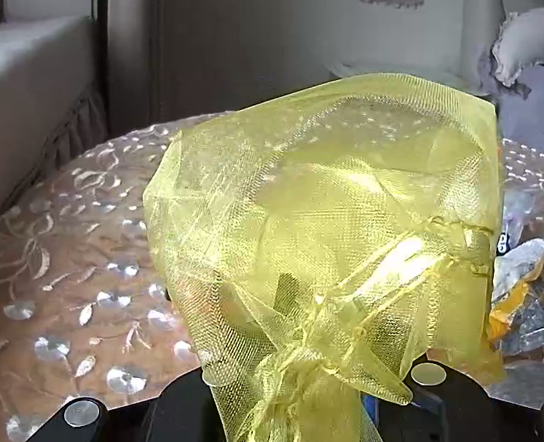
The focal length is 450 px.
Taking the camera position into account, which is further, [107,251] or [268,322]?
[107,251]

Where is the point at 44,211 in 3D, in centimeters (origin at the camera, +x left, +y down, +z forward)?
(21.9, -0.5, 39.2)

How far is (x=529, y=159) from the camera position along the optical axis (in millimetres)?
578

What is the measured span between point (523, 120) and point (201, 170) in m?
1.41

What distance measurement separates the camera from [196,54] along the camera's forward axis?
4.625 ft

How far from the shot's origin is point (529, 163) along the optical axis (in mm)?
566

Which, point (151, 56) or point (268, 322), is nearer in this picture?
point (268, 322)

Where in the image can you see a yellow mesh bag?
(337,242)

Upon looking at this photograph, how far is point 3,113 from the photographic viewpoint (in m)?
0.43

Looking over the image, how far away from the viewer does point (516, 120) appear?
125.0cm

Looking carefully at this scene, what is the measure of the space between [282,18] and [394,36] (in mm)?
434

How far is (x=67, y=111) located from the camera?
2.259 feet

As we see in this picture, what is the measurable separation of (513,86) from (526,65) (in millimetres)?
104

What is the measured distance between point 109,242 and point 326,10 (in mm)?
1339

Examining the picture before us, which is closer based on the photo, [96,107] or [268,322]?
[268,322]

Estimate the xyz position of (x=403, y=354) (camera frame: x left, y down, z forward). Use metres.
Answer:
(-0.026, 0.027, 0.085)

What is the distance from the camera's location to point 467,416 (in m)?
0.07

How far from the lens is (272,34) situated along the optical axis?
1.43 metres
